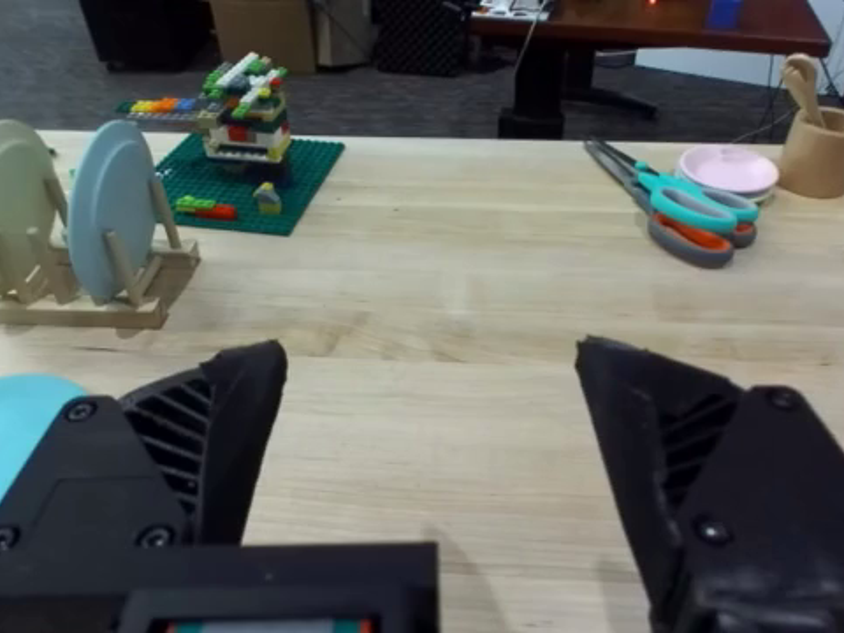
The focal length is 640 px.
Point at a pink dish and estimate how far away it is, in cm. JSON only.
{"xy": [728, 169], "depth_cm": 53.9}
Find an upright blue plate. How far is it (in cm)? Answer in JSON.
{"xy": [113, 210], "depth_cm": 39.0}
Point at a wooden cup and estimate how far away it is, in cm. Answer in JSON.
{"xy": [823, 148], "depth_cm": 51.9}
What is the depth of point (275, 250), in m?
0.494
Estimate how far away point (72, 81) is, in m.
2.986
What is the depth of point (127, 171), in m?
0.401
